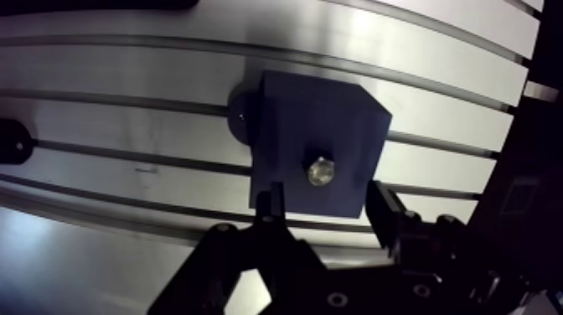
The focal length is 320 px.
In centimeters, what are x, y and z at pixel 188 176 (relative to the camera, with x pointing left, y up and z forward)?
(6.9, -1.3, 27.1)

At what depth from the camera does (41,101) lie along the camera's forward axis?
0.234 meters

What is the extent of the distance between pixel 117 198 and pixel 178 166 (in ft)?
0.262

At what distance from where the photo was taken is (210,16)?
0.210 metres

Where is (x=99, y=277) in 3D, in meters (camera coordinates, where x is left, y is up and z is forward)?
(0.198, -0.136, 0.319)

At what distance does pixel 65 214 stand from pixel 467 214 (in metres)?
0.428

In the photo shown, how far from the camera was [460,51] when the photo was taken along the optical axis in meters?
0.221

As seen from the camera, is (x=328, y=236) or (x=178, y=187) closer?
(x=178, y=187)

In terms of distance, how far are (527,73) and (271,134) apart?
10.58 inches

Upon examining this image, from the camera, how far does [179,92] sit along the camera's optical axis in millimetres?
237

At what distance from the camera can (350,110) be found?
0.175 metres

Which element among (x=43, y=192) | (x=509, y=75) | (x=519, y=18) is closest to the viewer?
(x=519, y=18)

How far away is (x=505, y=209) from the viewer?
1546mm

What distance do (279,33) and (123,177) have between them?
7.21 inches

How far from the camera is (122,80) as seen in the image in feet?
0.756

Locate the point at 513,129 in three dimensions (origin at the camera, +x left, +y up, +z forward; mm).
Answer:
(-254, 33, 261)

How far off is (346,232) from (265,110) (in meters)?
0.181

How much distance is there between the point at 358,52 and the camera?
0.224 m

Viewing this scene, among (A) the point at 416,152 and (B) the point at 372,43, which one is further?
(A) the point at 416,152

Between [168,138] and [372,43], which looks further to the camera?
[168,138]

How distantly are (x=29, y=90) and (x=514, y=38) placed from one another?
447 mm

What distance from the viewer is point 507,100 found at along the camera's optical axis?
0.240m

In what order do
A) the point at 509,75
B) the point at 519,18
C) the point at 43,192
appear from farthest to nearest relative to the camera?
1. the point at 43,192
2. the point at 509,75
3. the point at 519,18
